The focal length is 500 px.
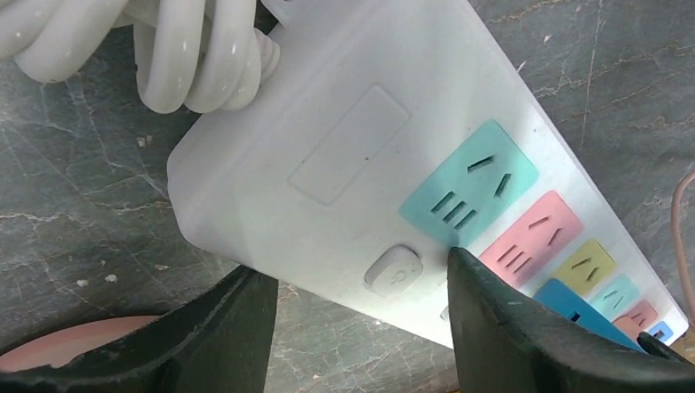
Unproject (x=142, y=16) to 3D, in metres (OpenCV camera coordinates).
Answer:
(-0.037, -0.032, 0.090)

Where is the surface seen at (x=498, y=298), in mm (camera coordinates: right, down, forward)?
(31, 21, 100)

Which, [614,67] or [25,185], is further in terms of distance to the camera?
[614,67]

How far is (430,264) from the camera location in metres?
0.14

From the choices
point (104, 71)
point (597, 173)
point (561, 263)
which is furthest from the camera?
point (597, 173)

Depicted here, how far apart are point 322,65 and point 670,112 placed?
6.95 inches

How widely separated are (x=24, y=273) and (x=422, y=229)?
105 mm

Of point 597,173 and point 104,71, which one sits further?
point 597,173

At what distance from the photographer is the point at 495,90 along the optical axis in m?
0.11

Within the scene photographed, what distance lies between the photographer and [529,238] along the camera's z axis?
0.518 feet

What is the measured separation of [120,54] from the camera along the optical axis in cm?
10.8

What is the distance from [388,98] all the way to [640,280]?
6.82 inches

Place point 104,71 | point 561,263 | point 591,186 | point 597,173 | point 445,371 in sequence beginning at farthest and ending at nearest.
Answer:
1. point 445,371
2. point 597,173
3. point 561,263
4. point 591,186
5. point 104,71

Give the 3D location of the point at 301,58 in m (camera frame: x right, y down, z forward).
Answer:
(-0.009, -0.027, 0.097)

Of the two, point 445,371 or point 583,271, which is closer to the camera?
point 583,271

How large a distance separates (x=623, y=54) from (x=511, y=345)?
13.6 centimetres

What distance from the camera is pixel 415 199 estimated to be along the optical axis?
0.13 m

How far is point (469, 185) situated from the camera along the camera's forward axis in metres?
0.13

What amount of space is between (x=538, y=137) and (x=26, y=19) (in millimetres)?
113

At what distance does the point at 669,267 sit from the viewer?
0.30 meters

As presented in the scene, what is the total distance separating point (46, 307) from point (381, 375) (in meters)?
0.15

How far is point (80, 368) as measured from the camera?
67 millimetres

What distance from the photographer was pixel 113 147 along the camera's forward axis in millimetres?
120
